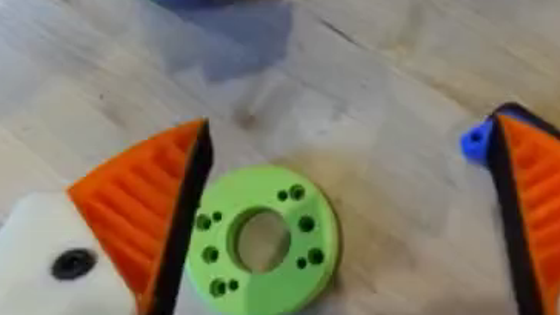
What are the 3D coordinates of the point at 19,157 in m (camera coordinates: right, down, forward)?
(-0.172, -0.001, 0.395)

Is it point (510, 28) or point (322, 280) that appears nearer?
point (322, 280)

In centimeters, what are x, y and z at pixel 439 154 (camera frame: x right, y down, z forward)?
(9.7, -0.2, 33.7)

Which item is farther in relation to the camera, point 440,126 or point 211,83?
point 211,83

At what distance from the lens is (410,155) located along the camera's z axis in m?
0.340

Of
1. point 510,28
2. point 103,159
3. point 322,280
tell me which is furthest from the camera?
point 103,159

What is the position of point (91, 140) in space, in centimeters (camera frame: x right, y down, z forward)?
(-12.3, -1.2, 38.7)

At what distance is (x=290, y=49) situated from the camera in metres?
0.373

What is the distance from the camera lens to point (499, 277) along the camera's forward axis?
314 millimetres

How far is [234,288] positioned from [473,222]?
14.3 centimetres

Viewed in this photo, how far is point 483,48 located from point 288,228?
0.168m

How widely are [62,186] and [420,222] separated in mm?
230

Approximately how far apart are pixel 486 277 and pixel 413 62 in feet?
0.456

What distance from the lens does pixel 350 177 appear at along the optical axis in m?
0.345

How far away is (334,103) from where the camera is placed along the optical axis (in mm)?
358

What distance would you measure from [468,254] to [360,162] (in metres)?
0.083

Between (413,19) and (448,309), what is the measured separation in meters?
0.183

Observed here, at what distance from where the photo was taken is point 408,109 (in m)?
0.347

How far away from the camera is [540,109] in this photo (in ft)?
1.082

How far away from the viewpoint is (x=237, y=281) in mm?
330

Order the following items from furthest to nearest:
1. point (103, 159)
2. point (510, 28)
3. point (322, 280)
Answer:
point (103, 159), point (510, 28), point (322, 280)

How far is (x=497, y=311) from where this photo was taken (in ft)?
1.018

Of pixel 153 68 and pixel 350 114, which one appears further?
pixel 153 68
